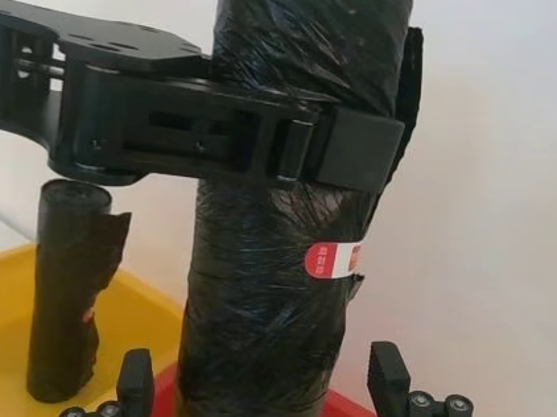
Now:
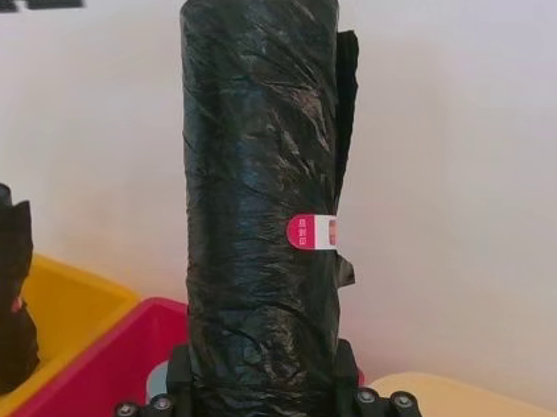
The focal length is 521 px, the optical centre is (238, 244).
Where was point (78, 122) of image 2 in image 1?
hidden
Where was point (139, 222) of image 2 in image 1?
hidden
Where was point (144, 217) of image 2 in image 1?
hidden
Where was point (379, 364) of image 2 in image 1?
out of view
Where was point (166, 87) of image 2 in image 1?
hidden
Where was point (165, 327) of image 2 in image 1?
hidden
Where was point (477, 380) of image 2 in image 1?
out of view
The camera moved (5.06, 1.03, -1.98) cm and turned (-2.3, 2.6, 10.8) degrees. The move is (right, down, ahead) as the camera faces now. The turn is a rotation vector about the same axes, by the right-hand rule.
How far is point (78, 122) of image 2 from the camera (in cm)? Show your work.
Match in image 1: hidden, so can't triangulate
Estimated depth ≈ 46.9 cm
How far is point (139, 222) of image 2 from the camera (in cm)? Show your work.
Match in image 1: hidden, so can't triangulate
Estimated depth ≈ 48.2 cm
